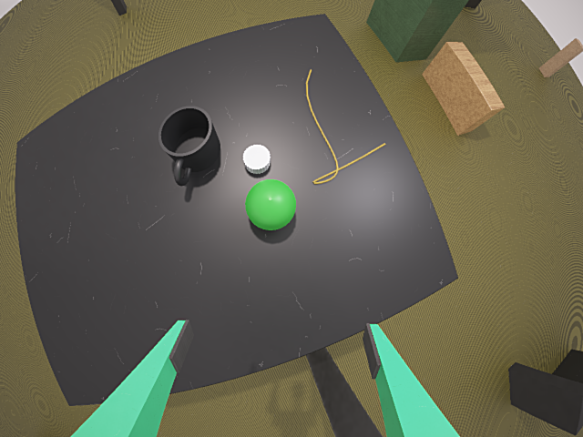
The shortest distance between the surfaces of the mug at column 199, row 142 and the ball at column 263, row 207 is 8.0 centimetres.
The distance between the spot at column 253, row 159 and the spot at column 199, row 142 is 9.4 centimetres.
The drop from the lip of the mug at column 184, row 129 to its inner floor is 5.9 centimetres.
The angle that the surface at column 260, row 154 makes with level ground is 0 degrees.
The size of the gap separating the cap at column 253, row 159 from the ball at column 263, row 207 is 2.5 centimetres.
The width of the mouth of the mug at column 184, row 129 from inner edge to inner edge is 6.9 centimetres.
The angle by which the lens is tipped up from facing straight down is 10 degrees.
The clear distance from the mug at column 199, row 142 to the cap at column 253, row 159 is 4.1 centimetres.
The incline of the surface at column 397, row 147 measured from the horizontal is 0 degrees.
